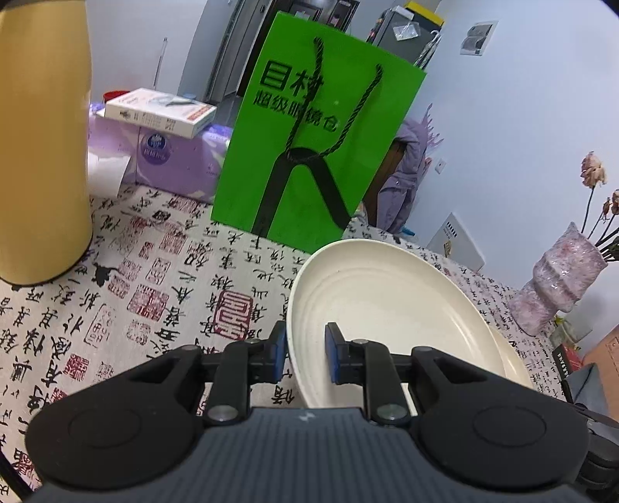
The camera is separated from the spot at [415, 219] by 1841 millimetres.
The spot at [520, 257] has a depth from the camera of 953 millimetres.
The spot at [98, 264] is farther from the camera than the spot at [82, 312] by 42 millimetres.
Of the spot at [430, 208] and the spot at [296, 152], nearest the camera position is the spot at [296, 152].
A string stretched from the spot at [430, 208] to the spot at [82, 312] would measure 1828 millimetres.
